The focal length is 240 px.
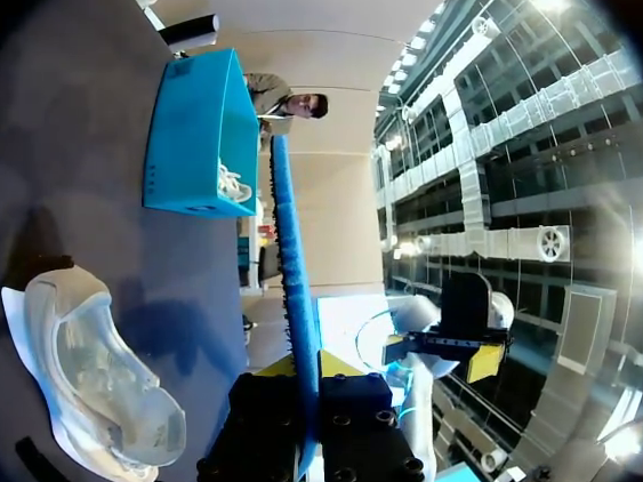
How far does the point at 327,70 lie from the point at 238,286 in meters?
1.990

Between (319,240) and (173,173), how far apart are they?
85.72 inches

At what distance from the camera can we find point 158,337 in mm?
330

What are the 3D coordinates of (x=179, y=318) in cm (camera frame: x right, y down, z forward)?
(-29.7, 15.8, 42.6)

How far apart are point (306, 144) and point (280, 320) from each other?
1.900 metres

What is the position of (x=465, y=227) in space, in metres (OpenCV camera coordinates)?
(3.114, -0.333, 4.571)

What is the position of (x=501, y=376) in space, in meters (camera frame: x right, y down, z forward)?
(3.886, 2.749, 3.433)

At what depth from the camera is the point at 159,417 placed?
5.08 inches

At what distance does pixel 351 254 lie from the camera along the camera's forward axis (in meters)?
2.489

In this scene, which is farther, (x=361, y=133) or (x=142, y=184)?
(x=361, y=133)

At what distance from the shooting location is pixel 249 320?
203.2cm

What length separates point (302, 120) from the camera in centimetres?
236.9

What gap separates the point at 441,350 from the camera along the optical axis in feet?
0.796

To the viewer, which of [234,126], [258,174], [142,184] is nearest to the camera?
[142,184]

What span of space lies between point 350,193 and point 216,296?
2152 mm

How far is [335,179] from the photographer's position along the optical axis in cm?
262.9

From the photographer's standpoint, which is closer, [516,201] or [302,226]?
[302,226]

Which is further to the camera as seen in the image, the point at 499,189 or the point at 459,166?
the point at 459,166

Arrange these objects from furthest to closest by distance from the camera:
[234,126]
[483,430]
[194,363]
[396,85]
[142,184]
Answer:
1. [396,85]
2. [483,430]
3. [234,126]
4. [194,363]
5. [142,184]

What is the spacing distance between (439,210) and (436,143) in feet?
5.698

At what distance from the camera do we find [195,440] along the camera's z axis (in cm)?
34.8

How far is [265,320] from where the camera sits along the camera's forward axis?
2069mm

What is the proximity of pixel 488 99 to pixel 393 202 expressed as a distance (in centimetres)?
428.6
